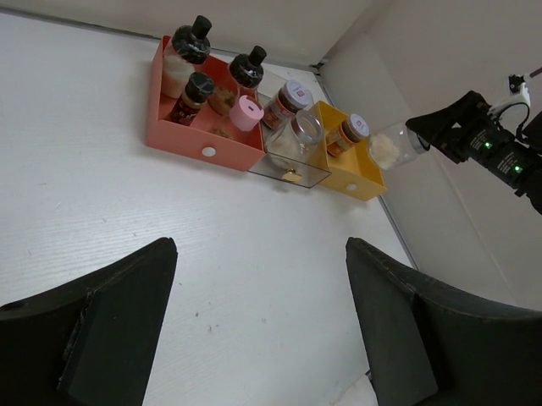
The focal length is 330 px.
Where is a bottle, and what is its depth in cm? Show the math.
Location: (187, 51)
Endpoints: (164, 94), (204, 17)
Size in pixels = √((204 - 164)² + (94 - 17)²) = 87 px
Real size ≈ 14.4 cm
Depth = focal length × real size / size in pixels = 330 × 14.4 / 87 = 54.6 cm
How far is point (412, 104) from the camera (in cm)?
84.8
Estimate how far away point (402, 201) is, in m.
0.881
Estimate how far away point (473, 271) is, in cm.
78.2
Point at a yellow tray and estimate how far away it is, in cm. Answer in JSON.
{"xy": [356, 177], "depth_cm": 70.1}
